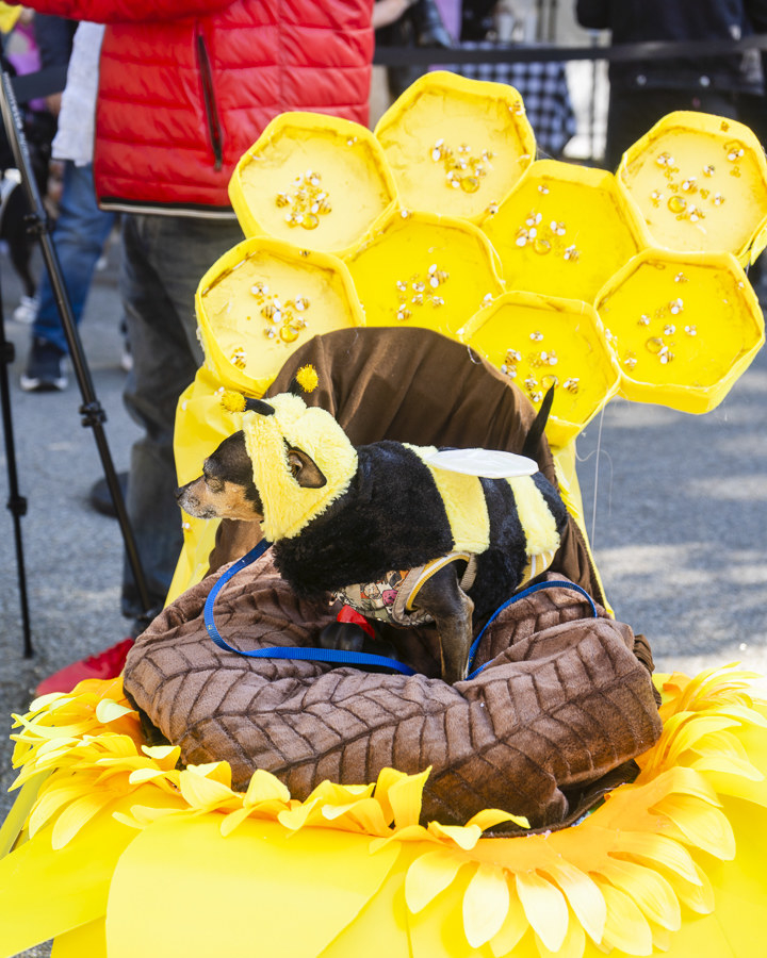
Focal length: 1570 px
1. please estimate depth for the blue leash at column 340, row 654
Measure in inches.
That's 65.3 inches.
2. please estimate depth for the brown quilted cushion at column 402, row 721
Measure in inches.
That's 60.3 inches.
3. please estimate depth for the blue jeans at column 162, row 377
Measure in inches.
That's 92.8 inches.
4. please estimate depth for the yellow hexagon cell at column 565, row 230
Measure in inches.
That's 73.2 inches.
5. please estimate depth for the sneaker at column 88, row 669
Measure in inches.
That's 90.3 inches.
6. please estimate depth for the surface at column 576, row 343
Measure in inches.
That's 72.2 inches.
